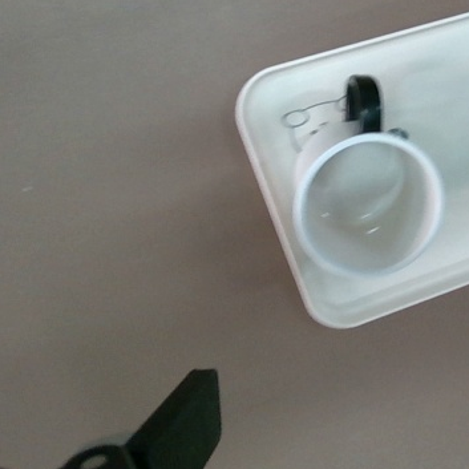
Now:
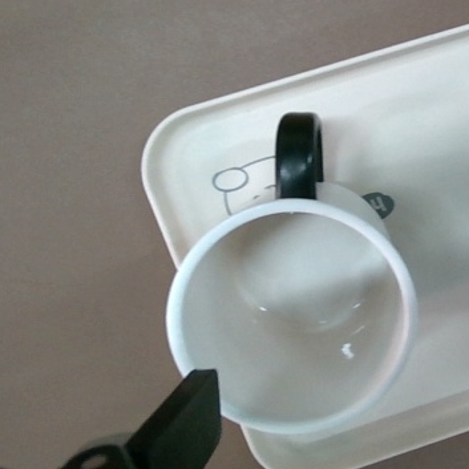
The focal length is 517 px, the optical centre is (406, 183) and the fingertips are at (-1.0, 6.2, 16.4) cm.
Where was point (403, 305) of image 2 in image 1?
[435, 199]
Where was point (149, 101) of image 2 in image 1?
[234, 63]
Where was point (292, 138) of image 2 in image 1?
[369, 92]
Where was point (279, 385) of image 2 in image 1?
[349, 253]
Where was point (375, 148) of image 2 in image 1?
[396, 97]
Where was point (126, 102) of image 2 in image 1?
[221, 63]
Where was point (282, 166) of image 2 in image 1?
[363, 109]
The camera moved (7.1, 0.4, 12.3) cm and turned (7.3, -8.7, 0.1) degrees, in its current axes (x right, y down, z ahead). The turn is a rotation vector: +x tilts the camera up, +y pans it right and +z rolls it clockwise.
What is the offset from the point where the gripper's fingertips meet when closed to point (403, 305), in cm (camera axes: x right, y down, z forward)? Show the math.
Match in image 1: (435, 199)
Lens distortion: small
Corrected for the turn = (435, 199) rotated by (-7.3, 8.7, -0.1) degrees = (516, 267)
Shift in x = 516 - 403 = 113 px
Pixels from centre = 516 - 406 = 110 px
Depth = (focal length * move right - pixels from centre * move ahead) / shift = (517 * 7.1 - 110 * 12.3) / 113 = (3670.7 - 1353) / 113 = 2317.7 / 113 = 20.5 cm
Right of the camera = (x - centre x) * depth / focal length = (403 - 406) * 20.5 / 517 = -0.1 cm
Down from the camera = (y - centre y) * depth / focal length = (305 - 183) * 20.5 / 517 = 4.8 cm
From the fingertips = (right, down, depth) - fingertips = (-0.1, 4.8, 20.5) - (-1.0, 6.2, 16.4) = (0.9, -1.4, 4.1) cm
Is that point where the fingertips would close? no
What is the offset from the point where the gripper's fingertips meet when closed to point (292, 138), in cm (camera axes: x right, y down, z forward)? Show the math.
Match in image 1: (369, 92)
Lens distortion: small
Corrected for the turn = (369, 92) rotated by (-7.3, 8.7, -0.1) degrees = (448, 159)
Shift in x = 448 - 292 = 156 px
Pixels from centre = 448 - 406 = 42 px
Depth = (focal length * move right - pixels from centre * move ahead) / shift = (517 * 7.1 - 42 * 12.3) / 156 = (3670.7 - 516.6) / 156 = 3154.1 / 156 = 20.2 cm
Right of the camera = (x - centre x) * depth / focal length = (292 - 406) * 20.2 / 517 = -4.5 cm
Down from the camera = (y - centre y) * depth / focal length = (138 - 183) * 20.2 / 517 = -1.8 cm
From the fingertips = (right, down, depth) - fingertips = (-4.5, -1.8, 20.2) - (-1.0, 6.2, 16.4) = (-3.5, -8.0, 3.8) cm
Is that point where the fingertips would close? no
